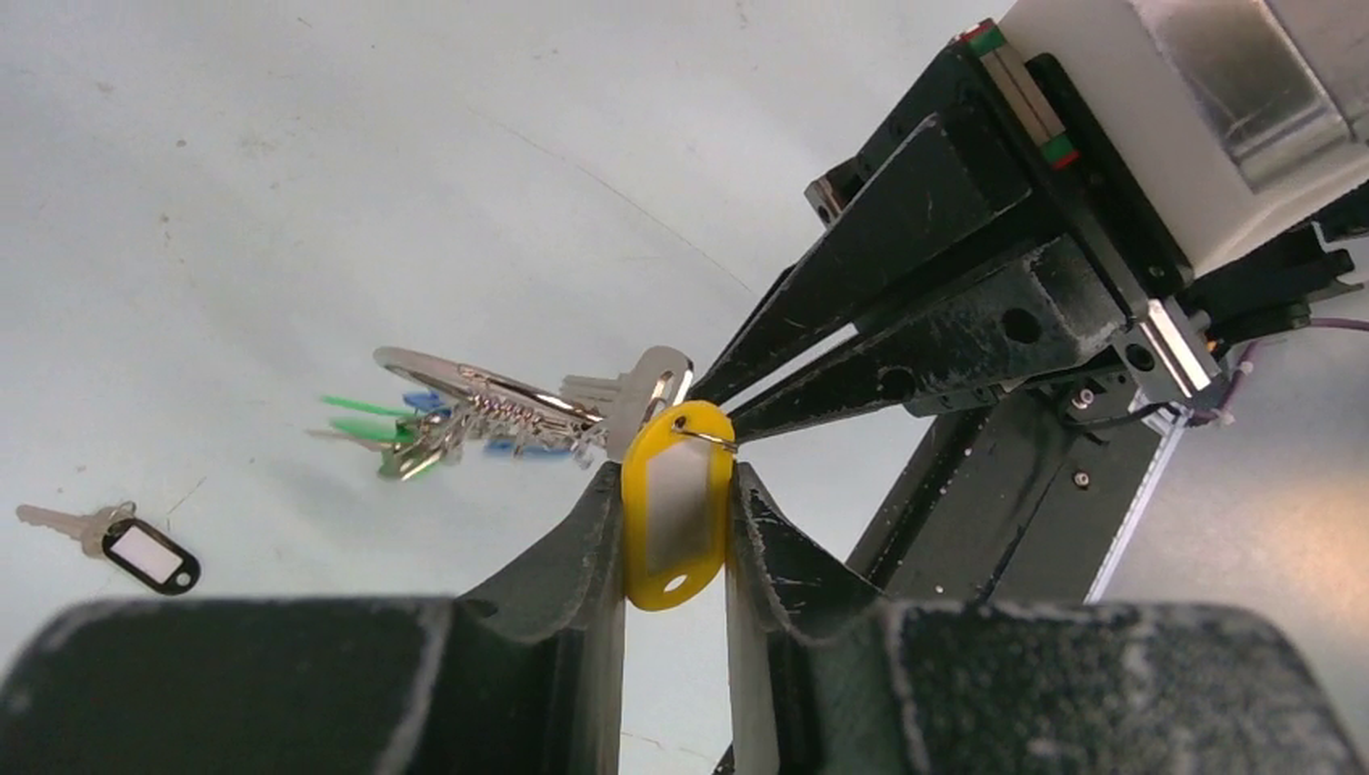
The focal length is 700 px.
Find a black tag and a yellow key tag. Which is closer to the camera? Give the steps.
Black tag: pixel (138, 546), depth ≈ 34.2 cm
Yellow key tag: pixel (674, 520), depth ≈ 12.0 cm
Compare the depths: 12.0 < 34.2
Closer: yellow key tag
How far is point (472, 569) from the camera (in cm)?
37.5
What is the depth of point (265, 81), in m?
0.409
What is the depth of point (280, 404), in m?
0.372
